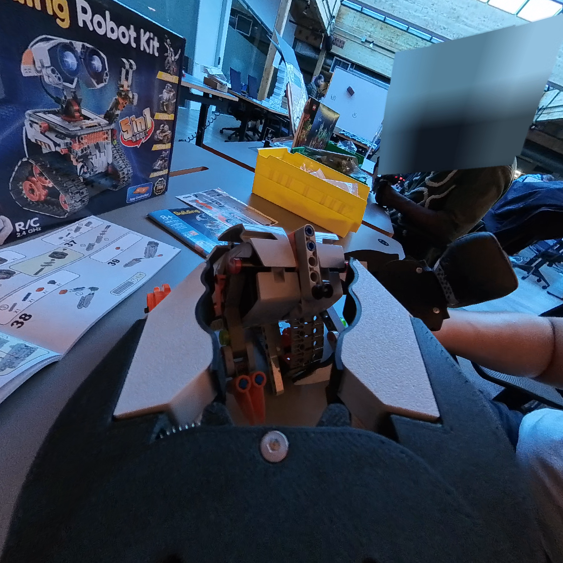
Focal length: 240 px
Input: From where this photo was taken, how far away is the spot at pixel column 1, row 160 in cm?
Output: 20
Input: Tell me the distance between the camera and the spot at pixel column 203, row 109. (Unit: cm)
Output: 277
Input: Verify: the spot at pixel column 29, row 342 has smaller depth from the camera than the spot at pixel column 25, row 279.
Output: yes
Input: Could you tell me how far apart the spot at pixel column 320, row 224 and the spot at pixel column 328, row 314 really are in cm?
Output: 41
Input: Estimate the camera's range to the spot at pixel column 328, row 314. (Unit: cm)
Output: 22
Input: For the spot at pixel column 320, row 224 and the spot at pixel column 360, row 491, whose distance to the camera is larger?
Output: spot at pixel column 320, row 224
Input: Please compute the straight-line distance between the spot at pixel column 1, row 160 and the spot at pixel column 360, row 491. (Unit: cm)
Output: 33
